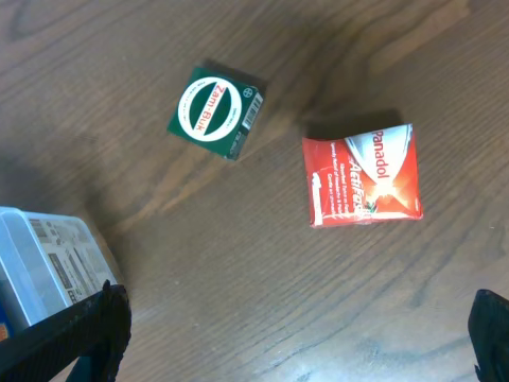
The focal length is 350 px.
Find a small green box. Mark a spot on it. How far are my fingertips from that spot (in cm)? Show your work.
Where the fingertips would meet: at (298, 315), depth ≈ 9.5 cm
Small green box: at (221, 102), depth ≈ 28.6 cm
Forward = object depth - fingertip depth = 28.6 - 9.5 = 19.1 cm
Right of the fingertips ≈ -6.5 cm
Down from the fingertips ≈ -10.7 cm
Straight-line distance = sqrt(forward^2 + right^2 + down^2) = sqrt(19.1^2 + (-6.5)^2 + (-10.7)^2) = 22.8 cm
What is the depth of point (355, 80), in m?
0.298
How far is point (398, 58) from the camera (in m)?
0.294
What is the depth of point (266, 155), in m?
0.302
